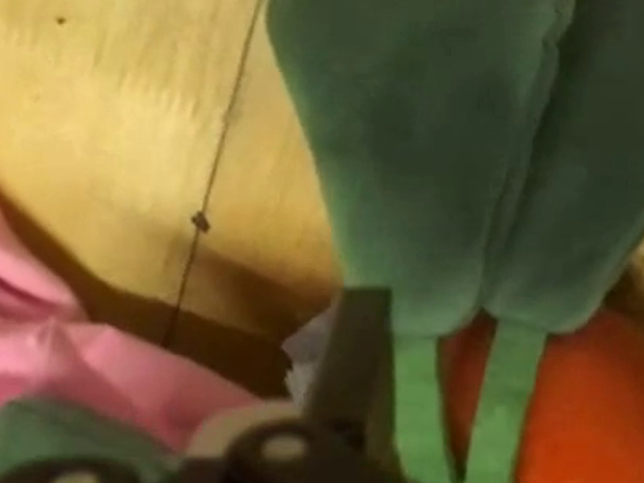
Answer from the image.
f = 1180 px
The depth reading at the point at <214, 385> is 279 millimetres.
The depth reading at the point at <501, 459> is 212 millimetres.
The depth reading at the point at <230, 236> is 295 millimetres.
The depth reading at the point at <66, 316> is 303 millimetres.
